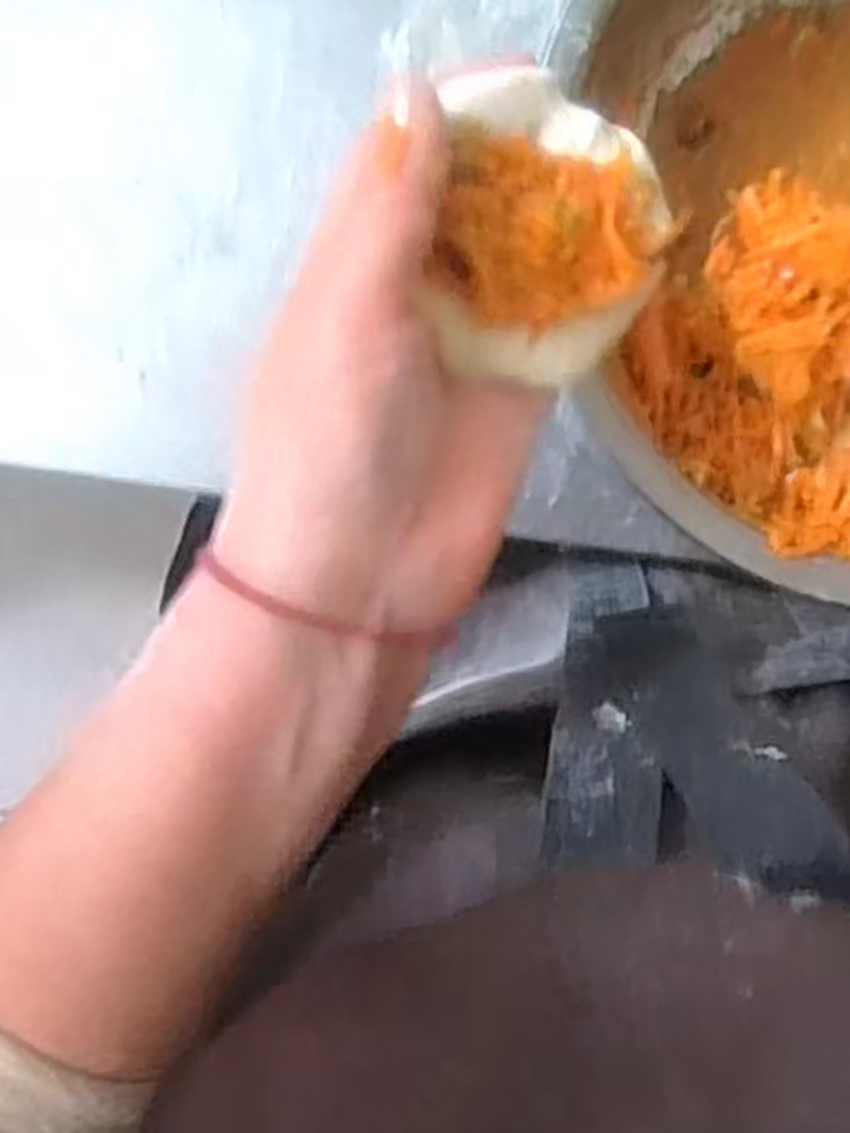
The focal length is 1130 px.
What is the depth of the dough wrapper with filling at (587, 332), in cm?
29.0
